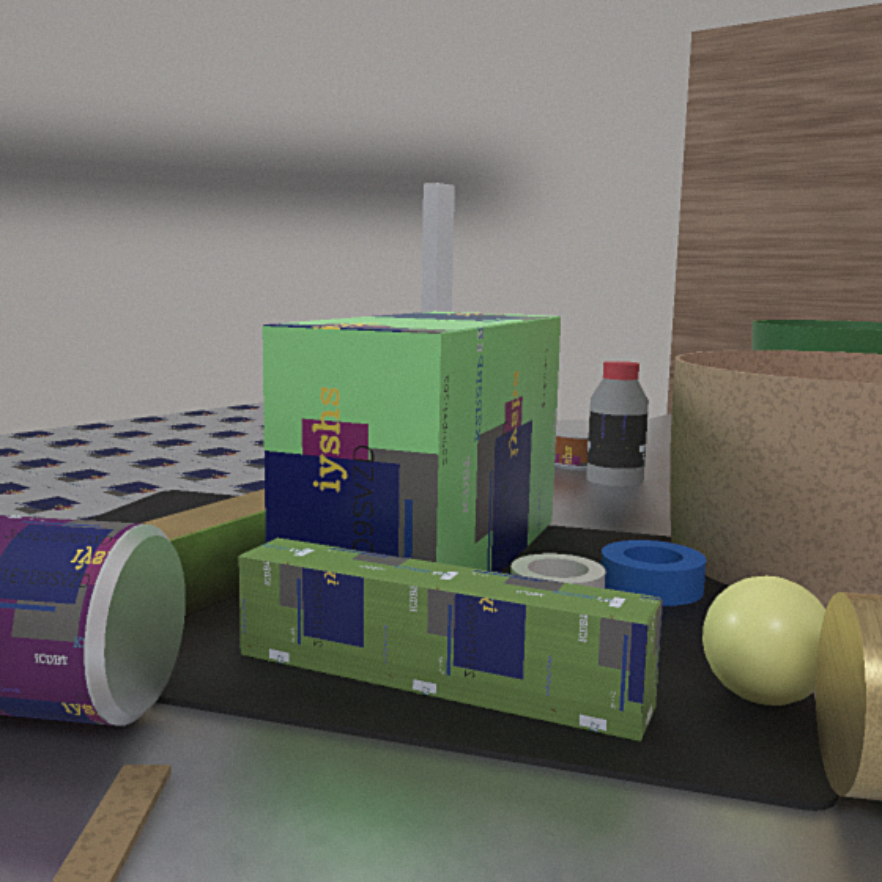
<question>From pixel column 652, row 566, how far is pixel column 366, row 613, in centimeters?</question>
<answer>17.9cm</answer>
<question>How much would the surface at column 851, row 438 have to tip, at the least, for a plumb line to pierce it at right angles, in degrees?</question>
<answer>90°</answer>
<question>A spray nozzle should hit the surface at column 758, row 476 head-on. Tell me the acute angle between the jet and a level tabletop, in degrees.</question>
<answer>2°</answer>
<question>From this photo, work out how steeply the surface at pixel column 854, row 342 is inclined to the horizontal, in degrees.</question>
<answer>84°</answer>
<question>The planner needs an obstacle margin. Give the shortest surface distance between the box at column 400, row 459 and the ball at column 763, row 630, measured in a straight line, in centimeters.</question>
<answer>12.1cm</answer>
